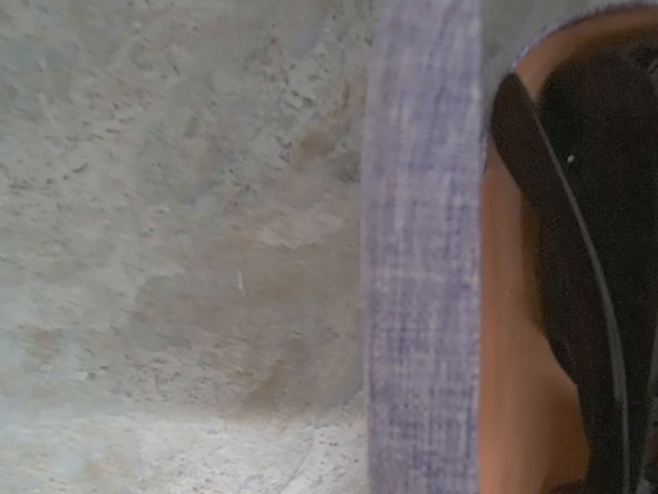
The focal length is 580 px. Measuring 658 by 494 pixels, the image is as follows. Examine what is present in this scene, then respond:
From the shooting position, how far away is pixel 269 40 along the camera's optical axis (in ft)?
0.409

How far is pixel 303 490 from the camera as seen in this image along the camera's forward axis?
0.431ft

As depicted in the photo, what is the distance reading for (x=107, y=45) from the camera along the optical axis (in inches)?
4.85

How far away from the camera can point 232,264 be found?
127 millimetres

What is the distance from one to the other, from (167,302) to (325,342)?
3.3 cm

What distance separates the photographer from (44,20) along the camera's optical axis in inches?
4.83

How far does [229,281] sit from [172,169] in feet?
0.074

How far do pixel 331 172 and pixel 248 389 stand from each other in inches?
1.84

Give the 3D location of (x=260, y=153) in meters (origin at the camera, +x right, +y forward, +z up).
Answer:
(-0.013, 0.126, 0.016)

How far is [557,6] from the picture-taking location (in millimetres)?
127

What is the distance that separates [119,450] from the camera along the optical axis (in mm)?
128

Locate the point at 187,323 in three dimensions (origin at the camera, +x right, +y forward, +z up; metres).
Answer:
(-0.028, 0.127, -0.016)

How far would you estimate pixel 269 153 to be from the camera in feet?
0.414

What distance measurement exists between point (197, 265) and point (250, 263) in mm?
10

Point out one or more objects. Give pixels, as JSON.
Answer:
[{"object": "raised lid", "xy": [425, 366]}, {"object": "dark sunglasses", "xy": [634, 366]}]
